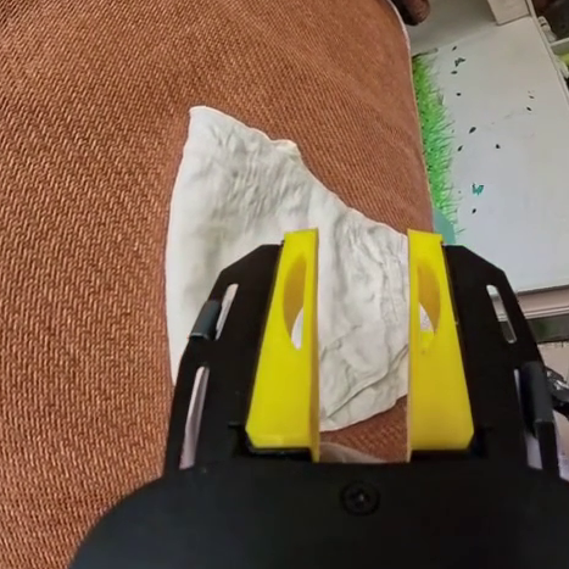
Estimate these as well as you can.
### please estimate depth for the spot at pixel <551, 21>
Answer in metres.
1.50m.

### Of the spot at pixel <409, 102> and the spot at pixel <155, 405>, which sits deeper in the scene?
The spot at pixel <409, 102>.

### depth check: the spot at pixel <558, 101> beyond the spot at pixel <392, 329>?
Yes.

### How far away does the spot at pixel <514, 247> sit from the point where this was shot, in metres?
1.58m.

